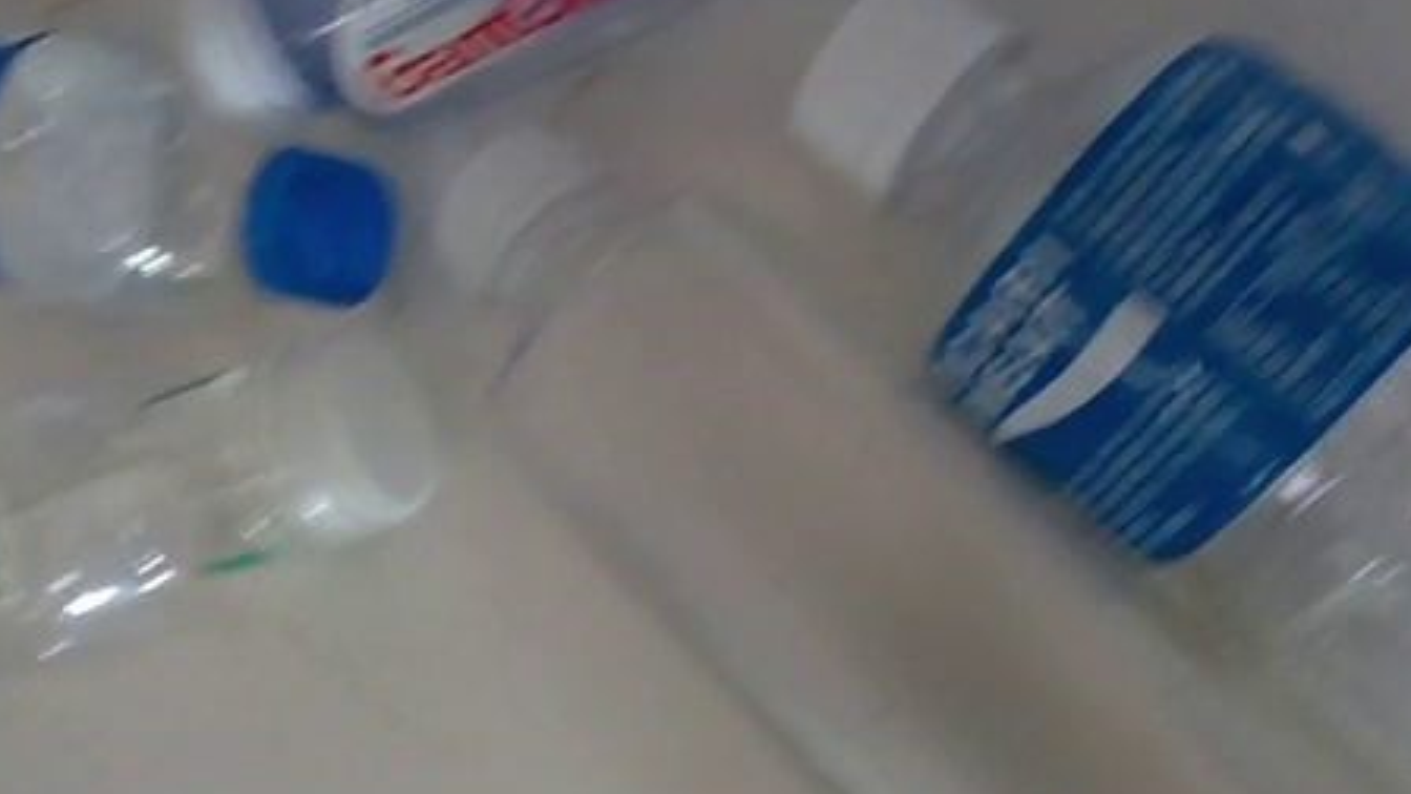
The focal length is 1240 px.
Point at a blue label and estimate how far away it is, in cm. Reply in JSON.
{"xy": [1239, 259], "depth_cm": 15.4}
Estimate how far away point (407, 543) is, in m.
0.273
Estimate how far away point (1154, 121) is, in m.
0.160
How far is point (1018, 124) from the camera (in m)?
0.180
